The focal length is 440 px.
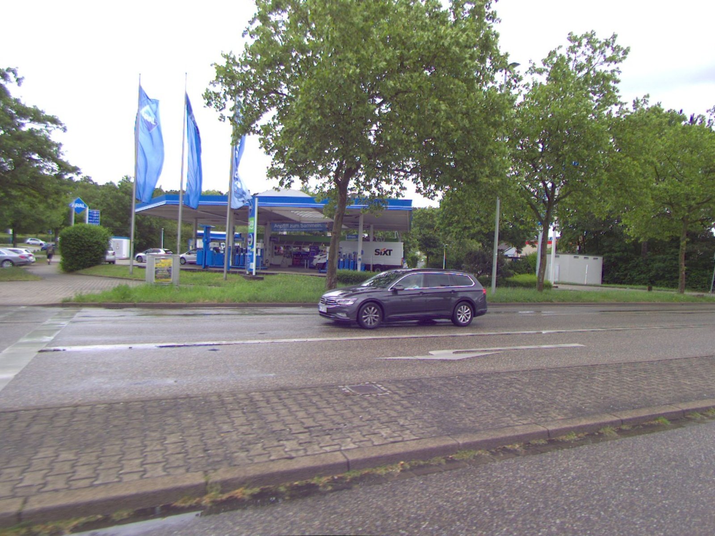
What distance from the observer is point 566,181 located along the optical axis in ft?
73.8

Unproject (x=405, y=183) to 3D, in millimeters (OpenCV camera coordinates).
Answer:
(2345, -4014, 22030)

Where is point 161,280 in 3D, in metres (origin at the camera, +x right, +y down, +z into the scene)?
(-7.25, 0.44, 15.85)

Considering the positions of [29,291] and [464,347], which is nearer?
[464,347]

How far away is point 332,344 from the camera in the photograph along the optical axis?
7.71 metres

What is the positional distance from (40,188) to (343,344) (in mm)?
22187

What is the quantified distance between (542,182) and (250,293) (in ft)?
52.4

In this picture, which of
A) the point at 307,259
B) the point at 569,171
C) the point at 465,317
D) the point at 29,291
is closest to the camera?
the point at 465,317

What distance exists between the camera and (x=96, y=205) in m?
60.3

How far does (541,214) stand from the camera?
2376cm

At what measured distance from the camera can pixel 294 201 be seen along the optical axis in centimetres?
3066

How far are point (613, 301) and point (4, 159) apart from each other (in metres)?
31.4

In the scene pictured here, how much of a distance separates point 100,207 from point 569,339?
65.3 meters

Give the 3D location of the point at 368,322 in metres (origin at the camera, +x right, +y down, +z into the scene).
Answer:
(0.26, 1.26, 10.61)

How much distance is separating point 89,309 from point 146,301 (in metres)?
2.52

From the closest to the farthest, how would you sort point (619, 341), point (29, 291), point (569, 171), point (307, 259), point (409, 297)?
point (619, 341)
point (409, 297)
point (29, 291)
point (569, 171)
point (307, 259)

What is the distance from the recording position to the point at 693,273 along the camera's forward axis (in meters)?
41.0

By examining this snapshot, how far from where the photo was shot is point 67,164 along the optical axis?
21.2 m

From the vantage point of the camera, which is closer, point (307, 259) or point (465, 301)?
point (465, 301)

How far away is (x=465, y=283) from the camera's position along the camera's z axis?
39.5ft

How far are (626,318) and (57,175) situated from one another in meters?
28.2

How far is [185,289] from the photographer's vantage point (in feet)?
48.6

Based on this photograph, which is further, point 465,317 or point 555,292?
point 555,292
